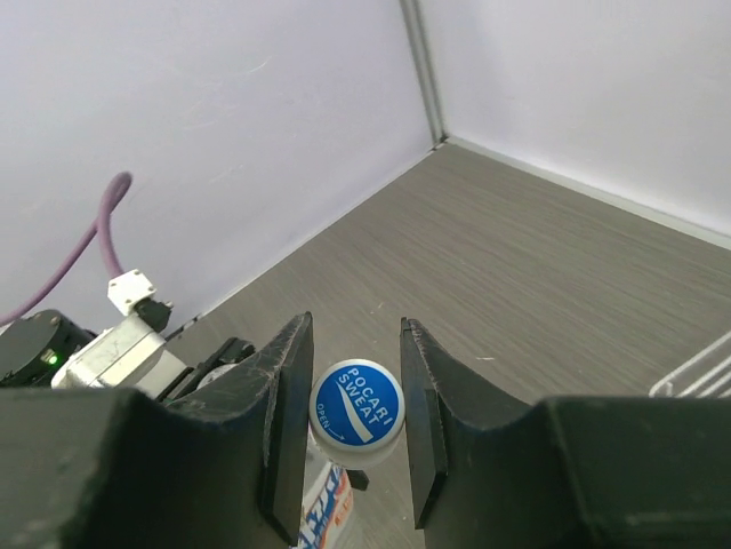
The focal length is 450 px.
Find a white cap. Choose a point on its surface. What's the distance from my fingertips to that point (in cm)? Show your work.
Where the fingertips would meet: pixel (358, 328), depth ≈ 14.9 cm
White cap: pixel (356, 399), depth ≈ 13.1 cm
Forward = object depth - fingertip depth = 13.1 - 14.9 = -1.8 cm
Right of the fingertips ≈ 0.0 cm
Down from the fingertips ≈ 1.9 cm
Distance = sqrt(forward^2 + right^2 + down^2) = sqrt((-1.8)^2 + 0.0^2 + 1.9^2) = 2.6 cm
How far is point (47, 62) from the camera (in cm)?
58.0
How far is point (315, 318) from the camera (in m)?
0.717
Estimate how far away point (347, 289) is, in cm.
73.8
